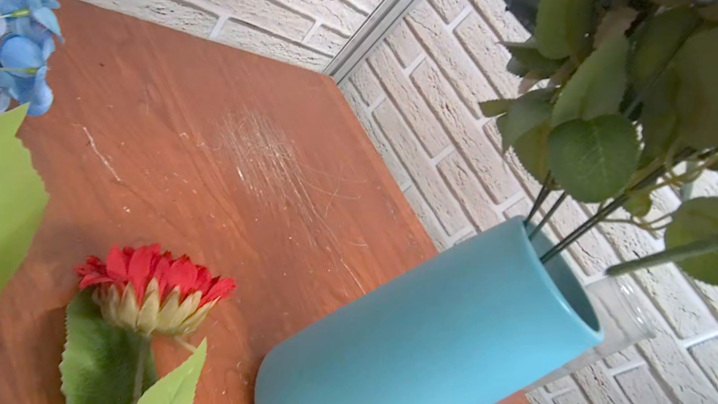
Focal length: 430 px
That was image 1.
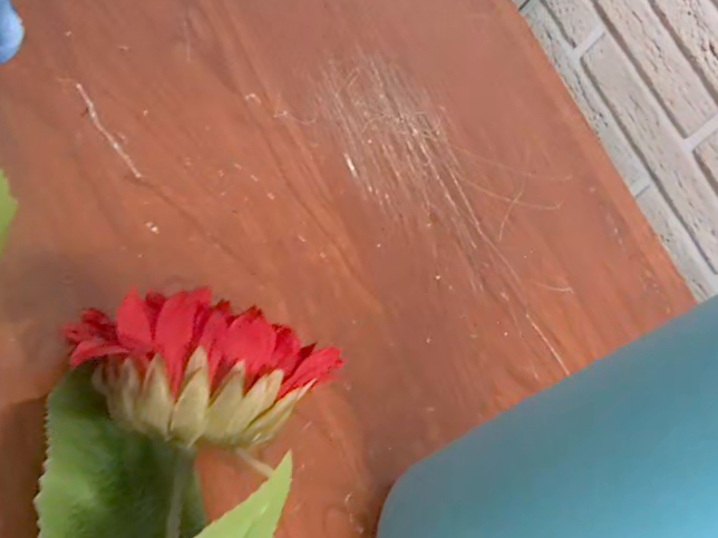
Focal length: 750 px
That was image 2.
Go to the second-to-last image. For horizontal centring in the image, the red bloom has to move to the right.
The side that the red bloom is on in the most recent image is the left.
